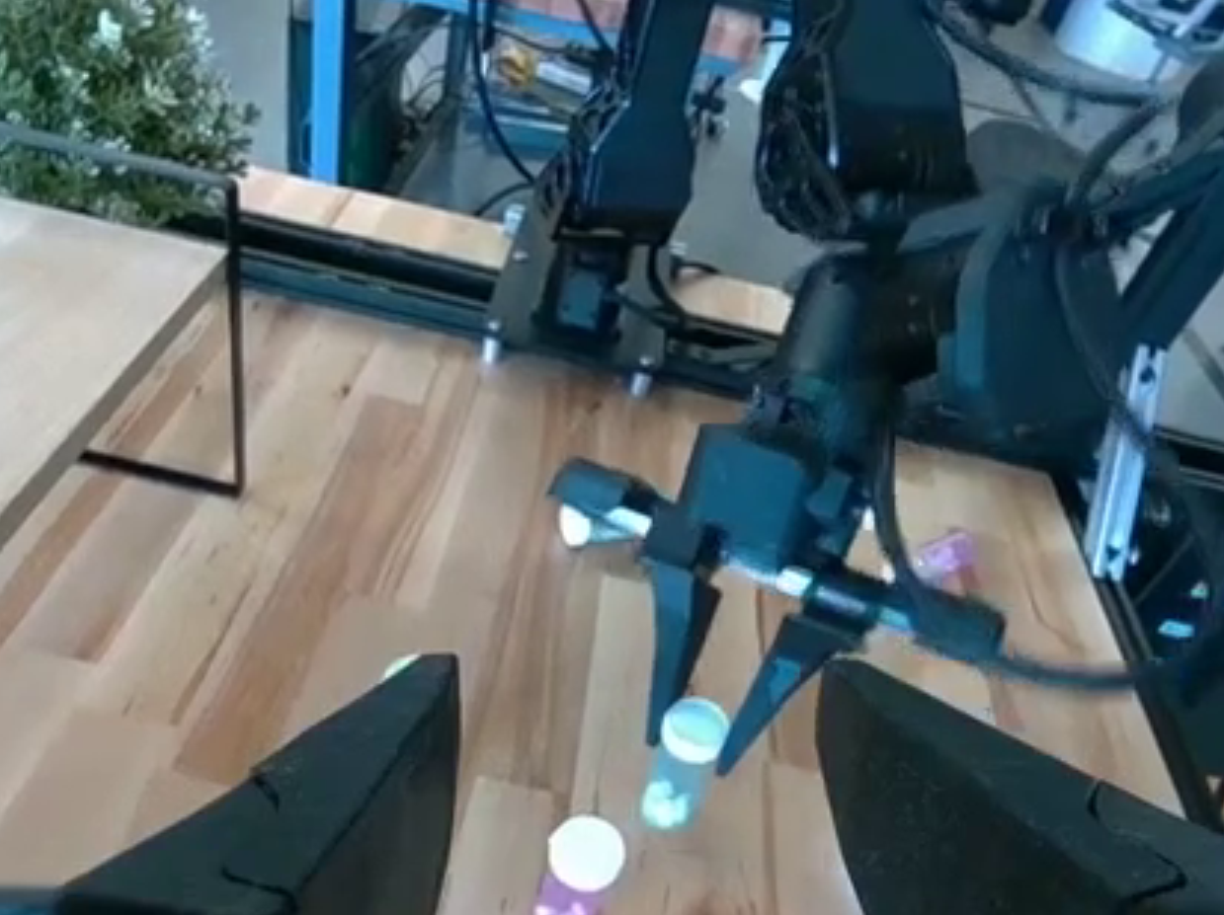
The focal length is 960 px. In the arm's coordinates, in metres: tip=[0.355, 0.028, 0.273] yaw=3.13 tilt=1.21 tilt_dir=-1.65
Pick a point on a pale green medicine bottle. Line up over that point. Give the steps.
Pale green medicine bottle: at (686, 759)
Going straight down, the gripper lands: below the picture
Gap right in the picture ≈ 0.080 m
Gap up in the picture ≈ 0.170 m
Picture right, in the arm's axes = (cos(yaw), sin(yaw)) = (cos(3.13), sin(3.13)) = (-1.000, 0.012)
Picture up, in the arm's axes = (-sin(yaw), cos(yaw)) = (-0.012, -1.000)
Move = gap right · picture right + gap up · picture up = 0.080 · (-1.000, 0.012) + 0.170 · (-0.012, -1.000) = (-0.082, -0.169) m
New position = tip + move = (0.355, 0.028) + (-0.082, -0.169) = (0.273, -0.141) m
Distance to move = √((-0.082)² + (-0.169)²) = 0.188 m
Lined up to begin with (within 0.02 m)? 0.188 ≥ 0.02, so no
